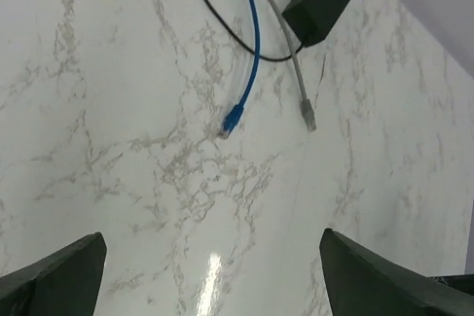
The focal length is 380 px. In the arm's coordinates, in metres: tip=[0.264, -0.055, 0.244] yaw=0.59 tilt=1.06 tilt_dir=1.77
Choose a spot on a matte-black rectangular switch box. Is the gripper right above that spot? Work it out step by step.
Matte-black rectangular switch box: at (311, 14)
Going straight down, the gripper lands at: (67, 226)
Offset right in the image: about 0.278 m
Offset up in the image: about 0.263 m
Image right, in the arm's axes = (cos(yaw), sin(yaw)) = (cos(0.59), sin(0.59)) = (0.831, 0.556)
Image up, in the arm's axes = (-sin(yaw), cos(yaw)) = (-0.556, 0.831)
Move = offset right * image right + offset up * image up = 0.278 * (0.831, 0.556) + 0.263 * (-0.556, 0.831) = (0.085, 0.373) m
Target = tip + move = (0.264, -0.055) + (0.085, 0.373) = (0.349, 0.318) m
Length of the move = sqrt(0.085^2 + 0.373^2) = 0.383 m
Lined up (within 0.02 m)? 0.383 >= 0.02, so no
